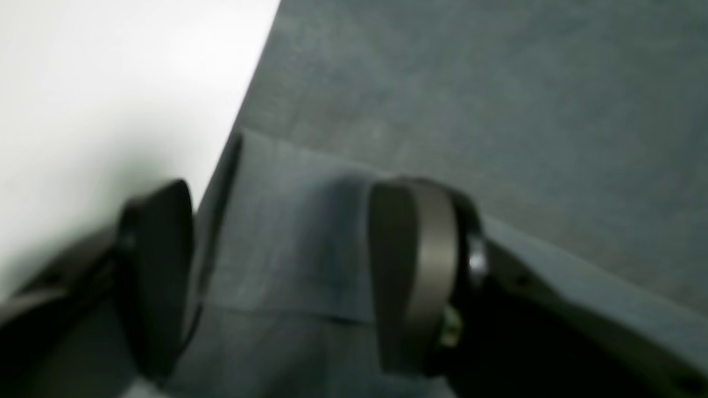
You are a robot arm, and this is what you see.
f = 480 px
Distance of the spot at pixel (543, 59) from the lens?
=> 18.4 cm
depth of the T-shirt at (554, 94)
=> 18.5 cm
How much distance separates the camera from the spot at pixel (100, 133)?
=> 14.1 cm
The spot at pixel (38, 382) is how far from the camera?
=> 6.1 cm
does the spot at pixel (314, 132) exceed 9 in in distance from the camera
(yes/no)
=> No
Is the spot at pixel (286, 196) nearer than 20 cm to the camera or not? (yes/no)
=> Yes
